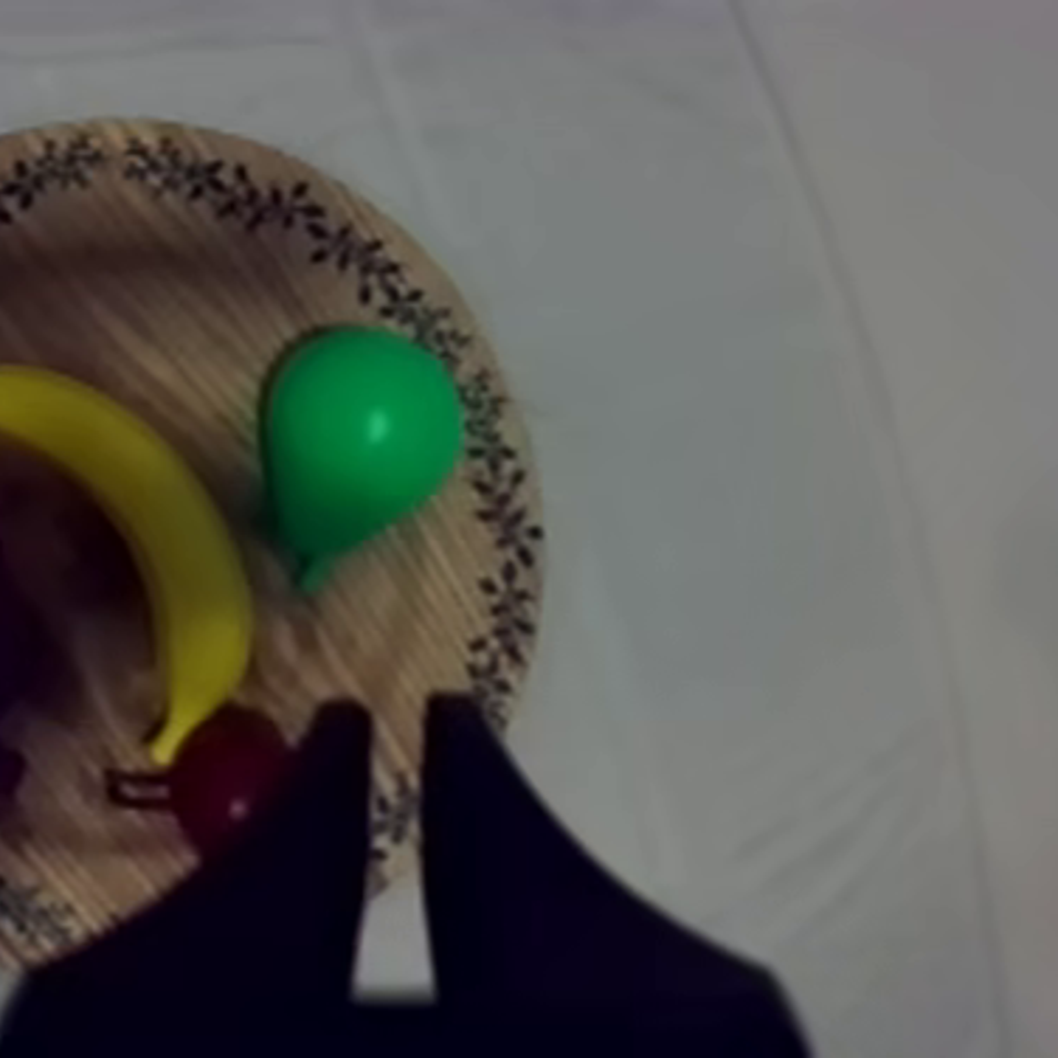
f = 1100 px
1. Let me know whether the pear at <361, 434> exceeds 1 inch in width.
yes
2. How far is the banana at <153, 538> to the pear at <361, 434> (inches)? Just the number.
2.9
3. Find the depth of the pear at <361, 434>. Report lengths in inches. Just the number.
13.5
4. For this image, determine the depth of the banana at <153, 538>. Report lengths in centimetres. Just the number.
33.9
